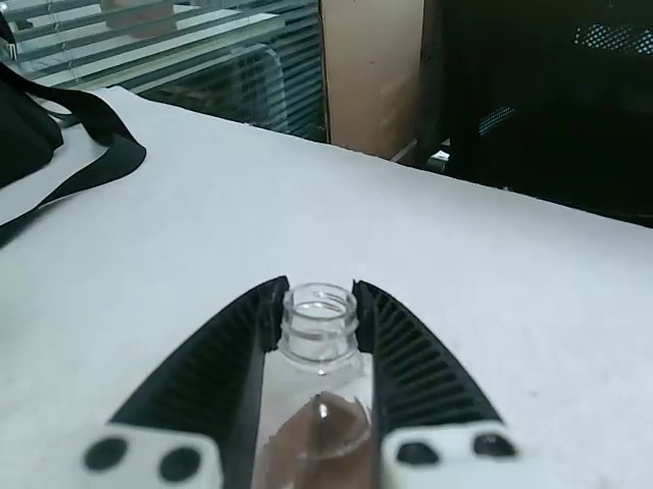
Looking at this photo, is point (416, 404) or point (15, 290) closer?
point (416, 404)

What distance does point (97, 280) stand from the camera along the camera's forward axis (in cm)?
33.4

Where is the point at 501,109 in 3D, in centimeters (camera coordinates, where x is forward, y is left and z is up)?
(48.0, -17.1, 14.1)

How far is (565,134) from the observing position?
0.45 m

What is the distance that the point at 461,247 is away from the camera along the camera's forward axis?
1.150 feet

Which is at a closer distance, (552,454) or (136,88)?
(552,454)

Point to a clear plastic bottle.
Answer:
(317, 332)

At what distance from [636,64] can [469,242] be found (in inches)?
7.68

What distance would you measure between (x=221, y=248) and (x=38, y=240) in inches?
6.17

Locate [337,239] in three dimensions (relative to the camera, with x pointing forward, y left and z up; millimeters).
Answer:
(366, 0, 4)

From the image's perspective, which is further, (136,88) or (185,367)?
(136,88)

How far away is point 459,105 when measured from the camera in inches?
20.31

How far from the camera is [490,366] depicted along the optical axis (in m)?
0.26

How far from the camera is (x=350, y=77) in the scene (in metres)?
1.02

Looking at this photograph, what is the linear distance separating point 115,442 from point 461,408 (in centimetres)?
6.1

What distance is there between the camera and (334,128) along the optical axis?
1.03 metres

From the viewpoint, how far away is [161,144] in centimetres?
54.8

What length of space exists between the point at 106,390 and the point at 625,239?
36.6 cm
